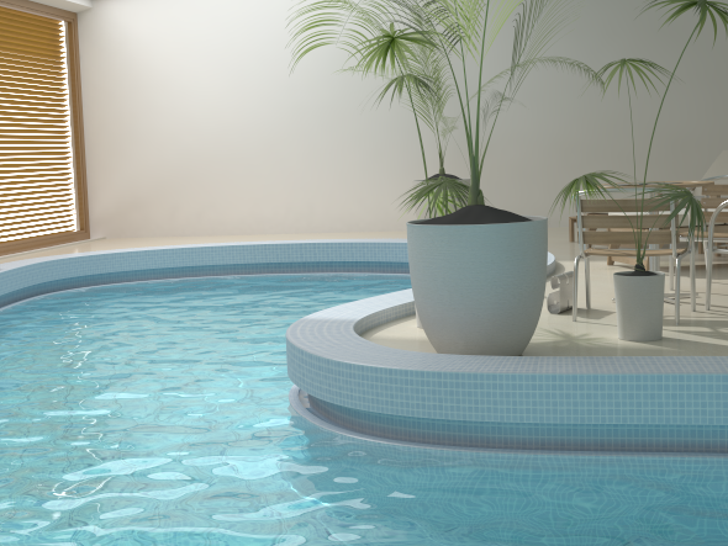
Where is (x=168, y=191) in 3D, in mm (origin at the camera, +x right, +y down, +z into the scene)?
(-2570, -1070, 14222)

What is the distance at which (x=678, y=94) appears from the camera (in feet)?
42.4

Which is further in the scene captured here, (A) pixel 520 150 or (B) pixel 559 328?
(A) pixel 520 150

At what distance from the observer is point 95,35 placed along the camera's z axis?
14.2 m

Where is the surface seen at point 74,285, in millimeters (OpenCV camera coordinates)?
(-2939, 127, 10948)

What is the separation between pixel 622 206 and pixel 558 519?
2.77 m

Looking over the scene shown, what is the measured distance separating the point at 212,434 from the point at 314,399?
0.64 m

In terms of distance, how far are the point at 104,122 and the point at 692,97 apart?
7.36 m

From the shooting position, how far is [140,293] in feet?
33.9

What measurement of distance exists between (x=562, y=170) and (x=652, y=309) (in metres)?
7.96

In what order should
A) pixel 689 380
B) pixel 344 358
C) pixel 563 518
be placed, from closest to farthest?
pixel 563 518
pixel 689 380
pixel 344 358

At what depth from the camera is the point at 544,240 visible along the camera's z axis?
5.10 metres

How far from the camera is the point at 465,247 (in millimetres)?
4923

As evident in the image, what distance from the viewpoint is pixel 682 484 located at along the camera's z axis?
4.05m

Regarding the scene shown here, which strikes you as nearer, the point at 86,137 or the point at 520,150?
the point at 520,150

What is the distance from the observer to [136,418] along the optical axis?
5291 millimetres

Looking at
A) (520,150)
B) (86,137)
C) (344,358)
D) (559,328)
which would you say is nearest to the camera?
(344,358)

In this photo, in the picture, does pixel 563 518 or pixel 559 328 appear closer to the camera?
pixel 563 518

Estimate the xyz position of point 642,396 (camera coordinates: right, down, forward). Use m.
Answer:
(1.08, 0.48, 4.38)

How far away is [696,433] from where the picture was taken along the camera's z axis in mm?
4470

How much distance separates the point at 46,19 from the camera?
45.5 ft

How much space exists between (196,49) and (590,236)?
29.0ft

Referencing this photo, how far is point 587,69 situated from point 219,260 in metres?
4.99
